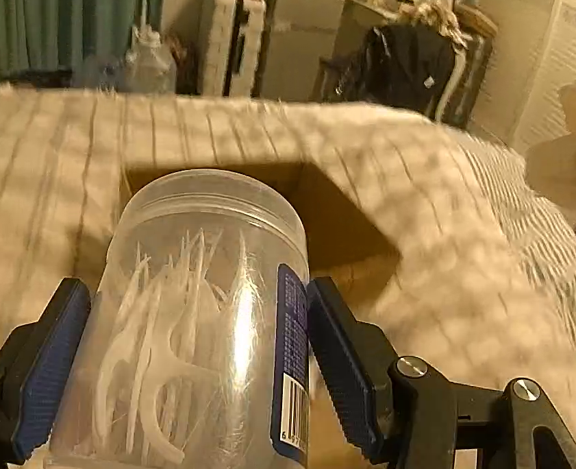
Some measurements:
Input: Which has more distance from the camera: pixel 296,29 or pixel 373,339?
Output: pixel 296,29
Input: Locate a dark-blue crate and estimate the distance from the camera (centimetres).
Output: not in frame
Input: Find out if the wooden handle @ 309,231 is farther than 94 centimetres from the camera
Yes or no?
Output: not in frame
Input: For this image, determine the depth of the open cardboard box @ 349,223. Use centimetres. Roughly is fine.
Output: 43
